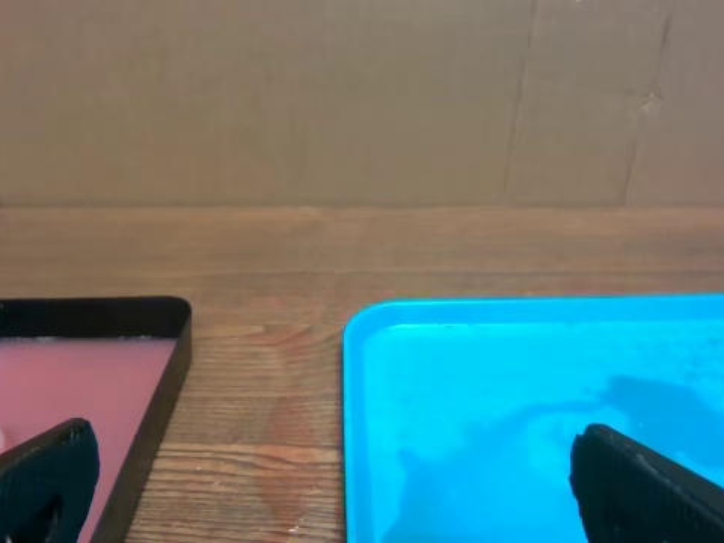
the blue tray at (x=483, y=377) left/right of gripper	right
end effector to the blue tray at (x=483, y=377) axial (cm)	20.4
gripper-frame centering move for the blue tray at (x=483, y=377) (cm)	right: 10.3 / down: 14.3
